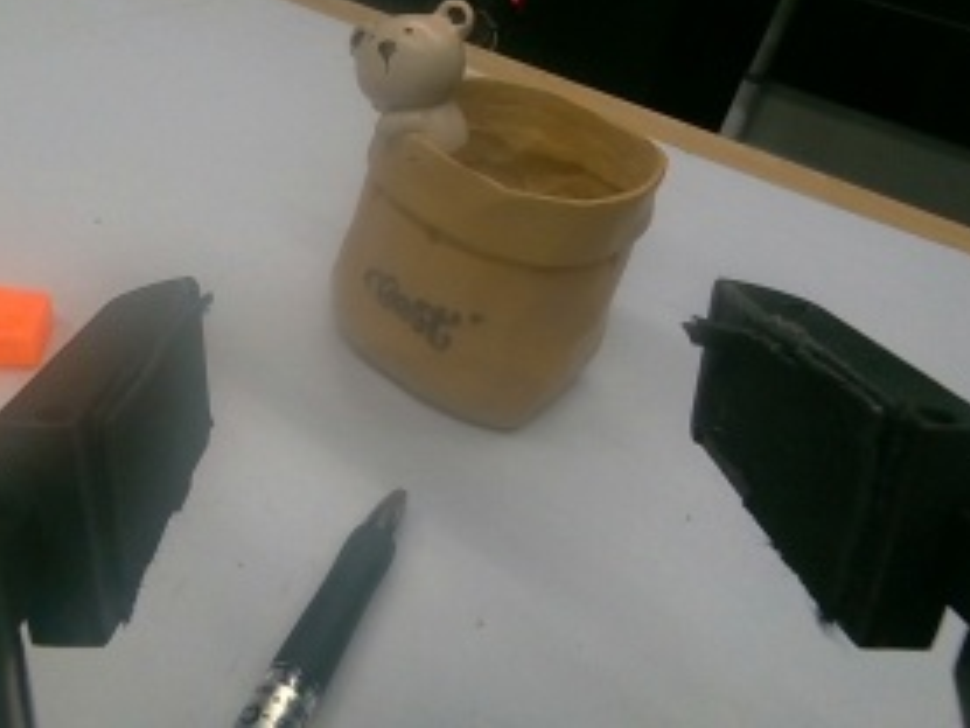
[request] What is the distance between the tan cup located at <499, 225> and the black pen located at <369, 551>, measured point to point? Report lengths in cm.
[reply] 8.3 cm
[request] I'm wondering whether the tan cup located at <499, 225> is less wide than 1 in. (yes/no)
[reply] no
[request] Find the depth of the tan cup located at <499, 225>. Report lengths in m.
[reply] 0.184 m
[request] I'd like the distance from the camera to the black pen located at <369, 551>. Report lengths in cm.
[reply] 17.9 cm
